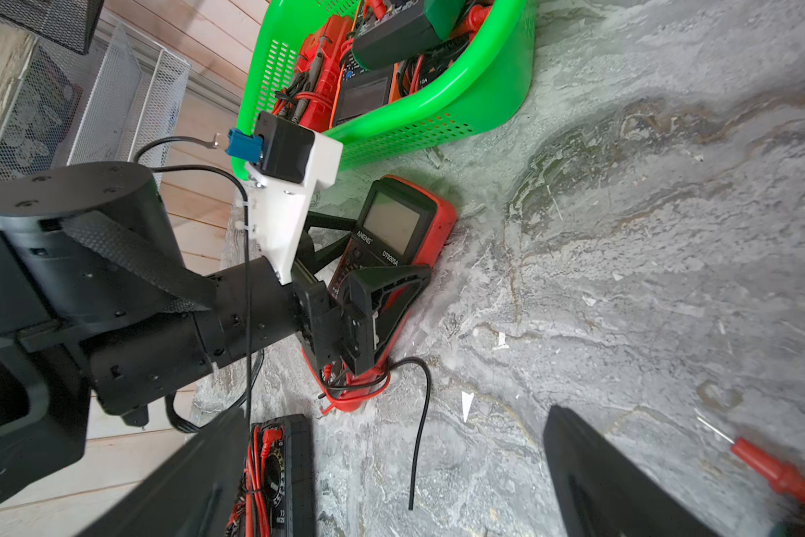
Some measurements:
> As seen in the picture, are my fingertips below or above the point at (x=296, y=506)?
above
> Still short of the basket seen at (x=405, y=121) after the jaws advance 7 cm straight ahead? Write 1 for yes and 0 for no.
1
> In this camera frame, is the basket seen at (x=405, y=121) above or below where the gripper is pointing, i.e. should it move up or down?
up
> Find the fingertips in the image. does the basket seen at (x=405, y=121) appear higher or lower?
higher
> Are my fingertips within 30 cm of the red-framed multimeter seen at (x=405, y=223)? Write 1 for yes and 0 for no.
1
